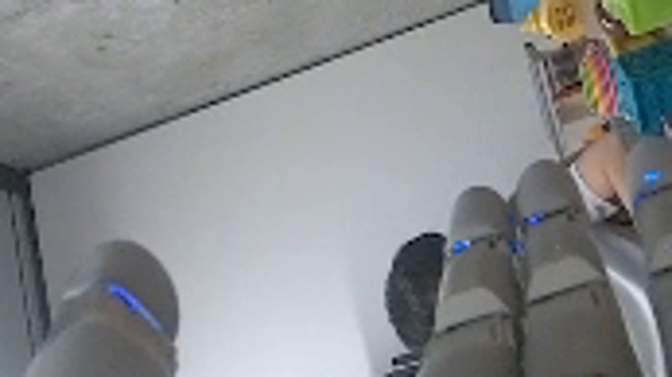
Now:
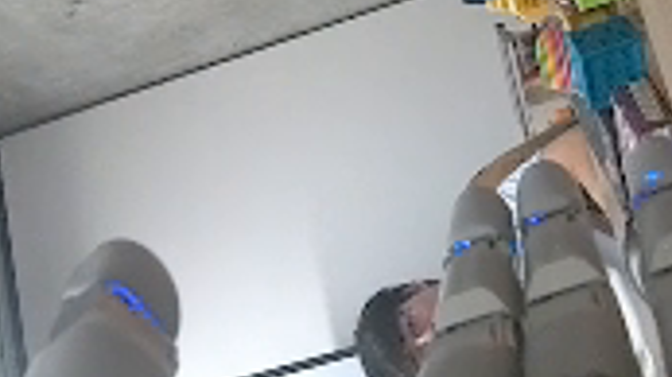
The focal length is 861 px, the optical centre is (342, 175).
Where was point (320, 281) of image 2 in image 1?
[352, 306]
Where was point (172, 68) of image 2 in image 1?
[201, 97]
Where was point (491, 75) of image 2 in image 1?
[521, 95]
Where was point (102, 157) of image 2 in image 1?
[133, 188]
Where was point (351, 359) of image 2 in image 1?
out of view
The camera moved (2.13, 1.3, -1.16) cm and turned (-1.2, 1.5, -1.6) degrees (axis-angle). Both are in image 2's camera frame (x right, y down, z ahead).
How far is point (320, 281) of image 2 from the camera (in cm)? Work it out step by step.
Match in image 1: (352, 306)
Lens distortion: small, but non-square pixels can throw off triangulation
Estimated depth: about 234.5 cm
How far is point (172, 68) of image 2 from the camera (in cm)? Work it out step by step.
Match in image 1: (201, 97)
Lens distortion: small, but non-square pixels can throw off triangulation
Estimated depth: about 249.9 cm
